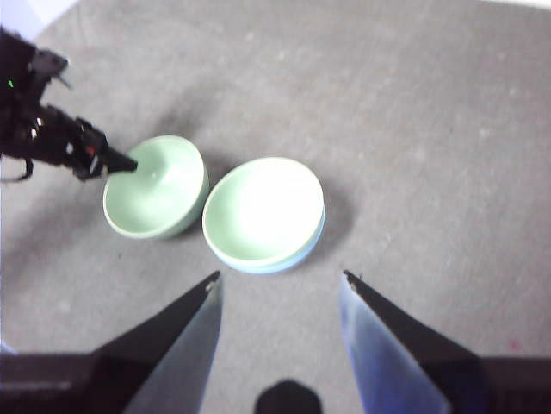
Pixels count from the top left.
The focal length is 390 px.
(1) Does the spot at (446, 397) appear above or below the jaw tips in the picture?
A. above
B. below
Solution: B
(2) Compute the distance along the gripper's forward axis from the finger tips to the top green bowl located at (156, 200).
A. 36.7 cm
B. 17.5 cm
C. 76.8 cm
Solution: A
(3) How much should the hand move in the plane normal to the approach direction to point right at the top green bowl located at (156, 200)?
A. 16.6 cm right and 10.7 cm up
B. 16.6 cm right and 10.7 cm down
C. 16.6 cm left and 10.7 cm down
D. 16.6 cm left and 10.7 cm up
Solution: C
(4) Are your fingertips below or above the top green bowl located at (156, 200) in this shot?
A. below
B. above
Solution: A
